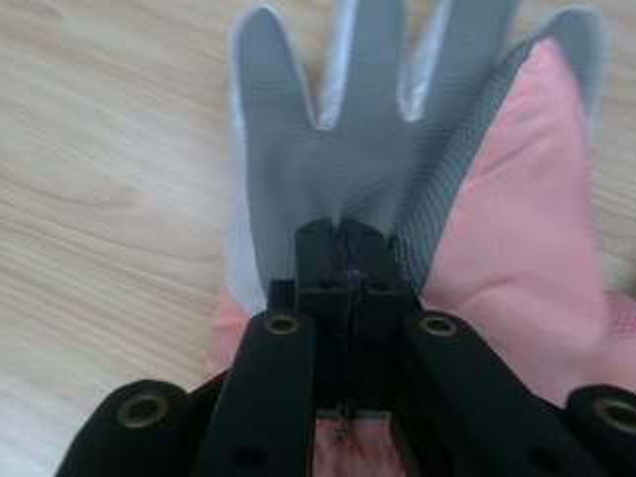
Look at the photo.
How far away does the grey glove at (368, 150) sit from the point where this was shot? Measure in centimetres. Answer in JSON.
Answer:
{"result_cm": 16}
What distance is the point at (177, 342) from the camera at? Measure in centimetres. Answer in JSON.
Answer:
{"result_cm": 14}
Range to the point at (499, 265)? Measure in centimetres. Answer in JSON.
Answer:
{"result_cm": 12}
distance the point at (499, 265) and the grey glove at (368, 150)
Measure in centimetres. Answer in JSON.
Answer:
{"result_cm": 6}
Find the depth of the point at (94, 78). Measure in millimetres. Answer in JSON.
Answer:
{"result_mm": 168}
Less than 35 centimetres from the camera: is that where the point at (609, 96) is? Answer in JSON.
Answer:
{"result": true}
